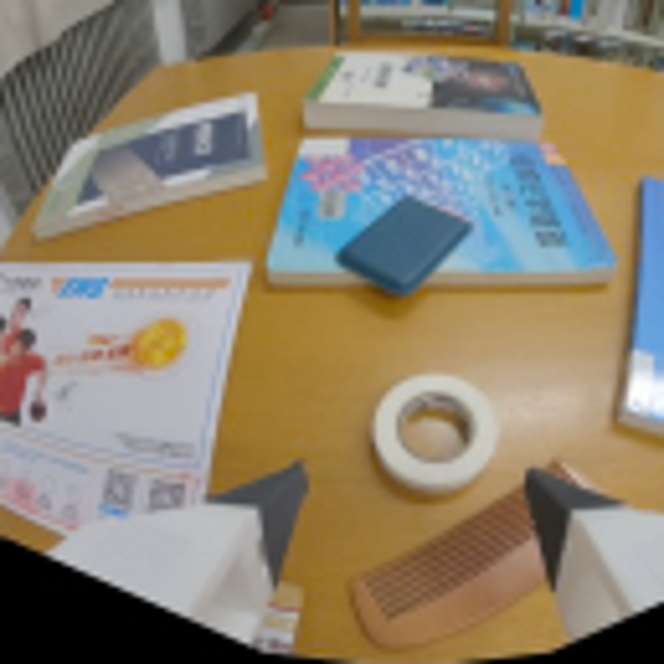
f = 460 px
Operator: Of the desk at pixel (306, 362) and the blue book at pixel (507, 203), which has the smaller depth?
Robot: It's the desk.
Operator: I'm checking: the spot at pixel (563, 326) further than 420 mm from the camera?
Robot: no
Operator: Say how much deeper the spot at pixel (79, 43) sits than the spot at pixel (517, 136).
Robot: Roughly 747 mm farther from the camera.
